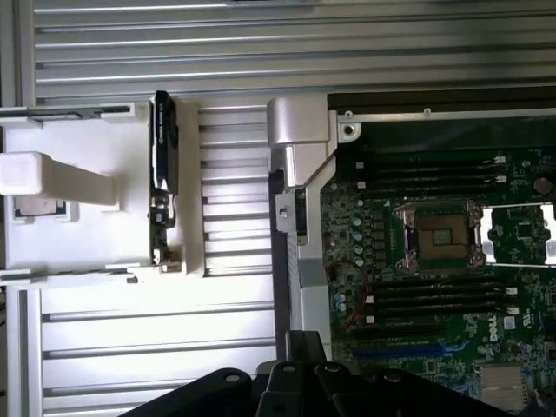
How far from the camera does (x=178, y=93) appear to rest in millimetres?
383

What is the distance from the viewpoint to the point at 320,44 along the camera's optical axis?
38.9cm

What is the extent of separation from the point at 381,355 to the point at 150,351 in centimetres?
24.7

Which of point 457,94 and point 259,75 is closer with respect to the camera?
point 457,94

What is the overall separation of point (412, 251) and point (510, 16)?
11.89 inches

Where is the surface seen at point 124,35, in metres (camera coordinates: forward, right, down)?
(0.385, -0.174, -0.202)

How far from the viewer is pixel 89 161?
369 millimetres

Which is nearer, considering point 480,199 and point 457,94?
point 457,94

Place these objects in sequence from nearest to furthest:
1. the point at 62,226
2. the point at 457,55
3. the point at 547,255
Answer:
the point at 547,255, the point at 62,226, the point at 457,55

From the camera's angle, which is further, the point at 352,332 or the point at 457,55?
the point at 457,55

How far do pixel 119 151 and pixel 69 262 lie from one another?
13.1 cm

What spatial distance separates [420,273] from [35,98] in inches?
18.30

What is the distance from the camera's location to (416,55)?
0.391 meters

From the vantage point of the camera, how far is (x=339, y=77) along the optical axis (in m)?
0.387

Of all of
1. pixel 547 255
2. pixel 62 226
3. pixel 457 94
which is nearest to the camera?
pixel 457 94

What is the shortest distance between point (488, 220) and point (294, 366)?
32.8 centimetres

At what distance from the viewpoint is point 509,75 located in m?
0.389

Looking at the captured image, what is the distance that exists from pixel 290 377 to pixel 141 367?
1.073 ft

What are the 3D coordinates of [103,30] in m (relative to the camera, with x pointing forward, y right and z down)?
(0.385, -0.198, -0.207)

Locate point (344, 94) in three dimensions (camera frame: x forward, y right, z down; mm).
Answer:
(214, 42, -74)

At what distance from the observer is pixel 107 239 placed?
0.365 m

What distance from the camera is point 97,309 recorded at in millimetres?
369

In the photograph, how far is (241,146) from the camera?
382 mm
